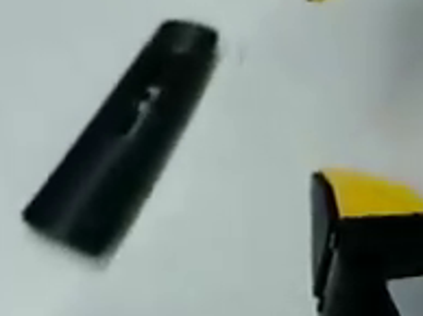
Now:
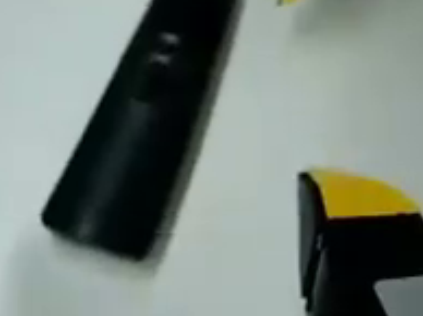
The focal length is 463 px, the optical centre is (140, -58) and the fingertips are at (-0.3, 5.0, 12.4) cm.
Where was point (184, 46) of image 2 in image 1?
[159, 98]
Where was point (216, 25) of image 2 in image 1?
[190, 80]
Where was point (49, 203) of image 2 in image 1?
[33, 207]
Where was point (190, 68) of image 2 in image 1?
[159, 116]
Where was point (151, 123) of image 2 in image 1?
[123, 153]
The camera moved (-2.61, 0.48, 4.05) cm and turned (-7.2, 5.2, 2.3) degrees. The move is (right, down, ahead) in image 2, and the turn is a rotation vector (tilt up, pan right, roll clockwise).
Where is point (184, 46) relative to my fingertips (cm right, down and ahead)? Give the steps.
Same point in image 1: (159, 98)
Lens distortion: small
Corrected for the turn = (159, 98) rotated by (7.2, -5.2, -2.3) degrees = (122, 35)
Parallax in x = 122 - 184 = -62 px
Pixels from centre = 122 - 140 = -18 px
Depth = (focal length * move right - pixels from centre * move ahead) / parallax = (463 * (-2.61) - (-18) * 4.05) / (-62) = (-1208.43 - (-72.9)) / (-62) = -1135.53 / (-62) = 18.3 cm
Right of the camera = (x - centre x) * depth / focal length = (184 - 140) * 18.3 / 463 = 1.7 cm
Down from the camera = (y - centre y) * depth / focal length = (46 - (-58)) * 18.3 / 463 = 4.1 cm
From the fingertips = (right, down, depth) - fingertips = (1.7, 4.1, 18.3) - (-0.3, 5.0, 12.4) = (2.0, -0.9, 5.9) cm
If I closed now, would that point be between the fingertips? no
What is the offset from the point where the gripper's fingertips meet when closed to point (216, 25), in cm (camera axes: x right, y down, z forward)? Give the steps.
Same point in image 1: (190, 80)
Lens distortion: small
Corrected for the turn = (190, 80) rotated by (7.2, -5.2, -2.3) degrees = (151, 17)
Parallax in x = 151 - 216 = -65 px
Pixels from centre = 151 - 140 = 11 px
Depth = (focal length * move right - pixels from centre * move ahead) / parallax = (463 * (-2.61) - 11 * 4.05) / (-65) = (-1208.43 - 44.55) / (-65) = -1252.98 / (-65) = 19.3 cm
Right of the camera = (x - centre x) * depth / focal length = (216 - 140) * 19.3 / 463 = 3.2 cm
Down from the camera = (y - centre y) * depth / focal length = (25 - (-58)) * 19.3 / 463 = 3.5 cm
From the fingertips = (right, down, depth) - fingertips = (3.2, 3.5, 19.3) - (-0.3, 5.0, 12.4) = (3.5, -1.5, 6.9) cm
If I closed now, would that point be between the fingertips? no
